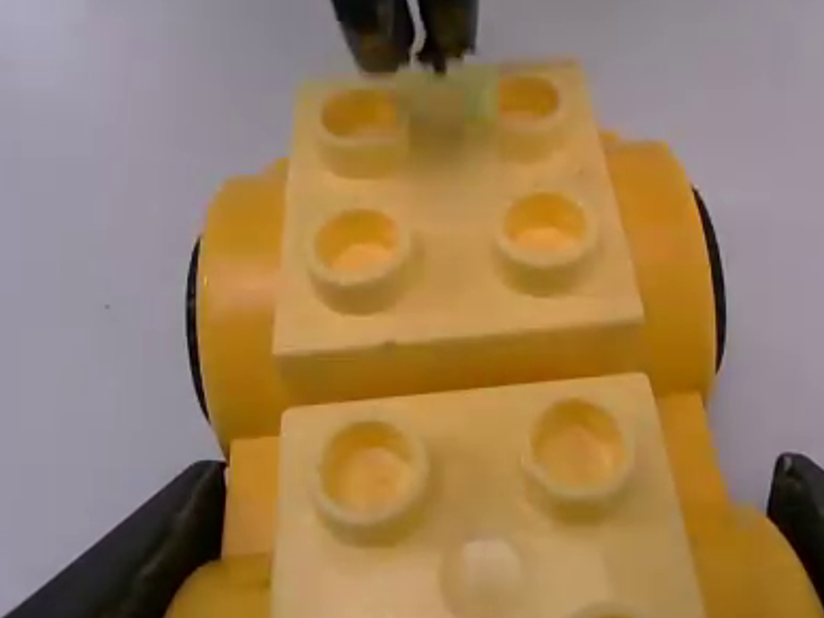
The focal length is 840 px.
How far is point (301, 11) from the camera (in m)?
0.17
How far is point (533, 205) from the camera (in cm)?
8.5
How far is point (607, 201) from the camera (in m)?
0.09
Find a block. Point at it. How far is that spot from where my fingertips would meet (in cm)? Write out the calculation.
Where the fingertips would meet: at (506, 508), depth ≈ 9.5 cm
Block: at (482, 544), depth ≈ 6.8 cm
Forward = object depth - fingertip depth = 6.8 - 9.5 = -2.7 cm
Right of the fingertips ≈ -0.2 cm
Down from the fingertips ≈ -0.7 cm
Total distance = √(forward² + right² + down²) = √((-2.7)² + (-0.2)² + (-0.7)²) = 2.8 cm
